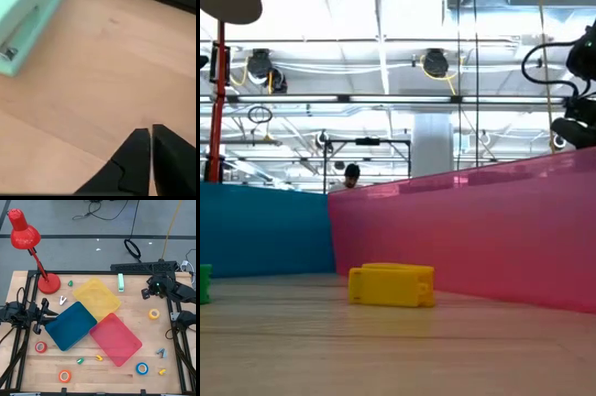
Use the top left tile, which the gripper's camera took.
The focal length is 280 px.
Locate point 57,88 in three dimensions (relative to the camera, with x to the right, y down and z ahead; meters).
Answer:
(-0.034, -0.008, 0.243)

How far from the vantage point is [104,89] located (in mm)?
237

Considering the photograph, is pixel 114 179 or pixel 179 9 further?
pixel 179 9

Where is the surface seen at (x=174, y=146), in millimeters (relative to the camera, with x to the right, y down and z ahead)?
(23, 14, 81)

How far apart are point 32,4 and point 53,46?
1.58 inches

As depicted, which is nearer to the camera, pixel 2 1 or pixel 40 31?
pixel 2 1

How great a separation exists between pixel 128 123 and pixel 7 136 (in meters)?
0.10

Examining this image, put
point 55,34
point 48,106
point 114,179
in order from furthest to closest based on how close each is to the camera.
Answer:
point 55,34, point 48,106, point 114,179

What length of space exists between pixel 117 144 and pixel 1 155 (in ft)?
0.30

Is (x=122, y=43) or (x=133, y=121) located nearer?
(x=133, y=121)

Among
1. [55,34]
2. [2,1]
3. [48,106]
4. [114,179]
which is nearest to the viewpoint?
[114,179]

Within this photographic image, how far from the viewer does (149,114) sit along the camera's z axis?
8.88 inches

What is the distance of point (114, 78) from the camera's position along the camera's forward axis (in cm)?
24.0

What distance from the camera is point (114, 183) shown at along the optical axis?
62 mm

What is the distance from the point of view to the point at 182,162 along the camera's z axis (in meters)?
0.07

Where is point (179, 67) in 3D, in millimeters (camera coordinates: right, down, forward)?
(71, -27, 236)

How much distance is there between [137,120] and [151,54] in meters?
0.06

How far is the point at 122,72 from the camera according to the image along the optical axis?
9.47 inches

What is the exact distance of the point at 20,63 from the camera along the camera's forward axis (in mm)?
250

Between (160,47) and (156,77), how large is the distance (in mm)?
29

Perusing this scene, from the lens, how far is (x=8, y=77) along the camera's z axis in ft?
0.83

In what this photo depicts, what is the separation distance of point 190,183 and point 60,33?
8.73 inches

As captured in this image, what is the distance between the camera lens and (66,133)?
0.23 meters
